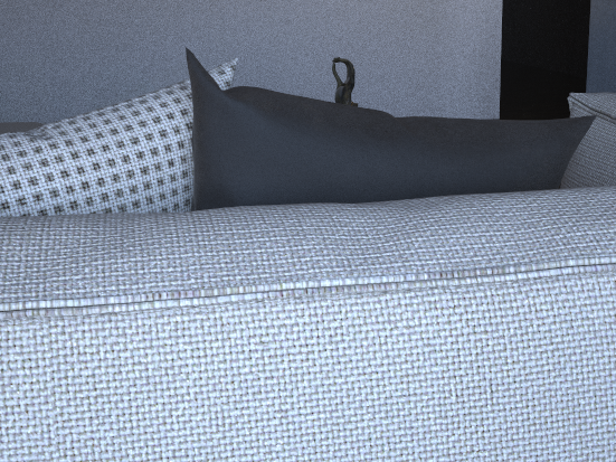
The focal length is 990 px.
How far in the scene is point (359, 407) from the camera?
74 cm

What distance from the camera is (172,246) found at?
0.78 m

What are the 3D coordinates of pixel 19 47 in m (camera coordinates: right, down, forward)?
(-1.58, -1.00, 5.63)

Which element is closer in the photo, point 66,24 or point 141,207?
point 141,207

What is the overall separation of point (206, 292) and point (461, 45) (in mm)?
5484

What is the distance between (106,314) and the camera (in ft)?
2.38

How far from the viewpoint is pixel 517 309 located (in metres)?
0.76

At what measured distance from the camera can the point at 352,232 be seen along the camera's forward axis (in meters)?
0.82

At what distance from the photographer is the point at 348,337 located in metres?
0.74

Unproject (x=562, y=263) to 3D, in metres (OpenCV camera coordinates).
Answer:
(0.20, 0.03, 0.77)

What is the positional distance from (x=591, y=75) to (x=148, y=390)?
348cm

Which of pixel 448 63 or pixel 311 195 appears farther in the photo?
pixel 448 63

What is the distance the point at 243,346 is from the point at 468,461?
0.20 meters

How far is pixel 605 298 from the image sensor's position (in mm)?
771

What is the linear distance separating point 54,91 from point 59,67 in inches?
5.3

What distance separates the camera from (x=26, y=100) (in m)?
5.70

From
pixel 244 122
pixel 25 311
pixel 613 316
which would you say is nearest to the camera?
pixel 25 311

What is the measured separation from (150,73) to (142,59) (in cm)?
8

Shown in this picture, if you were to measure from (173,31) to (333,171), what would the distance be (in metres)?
4.91

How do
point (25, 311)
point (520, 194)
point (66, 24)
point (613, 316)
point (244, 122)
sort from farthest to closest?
point (66, 24) → point (244, 122) → point (520, 194) → point (613, 316) → point (25, 311)

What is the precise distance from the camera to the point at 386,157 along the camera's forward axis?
1.02 m

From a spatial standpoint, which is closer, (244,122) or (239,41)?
(244,122)

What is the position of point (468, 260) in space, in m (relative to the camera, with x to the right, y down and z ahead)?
(0.13, 0.02, 0.78)
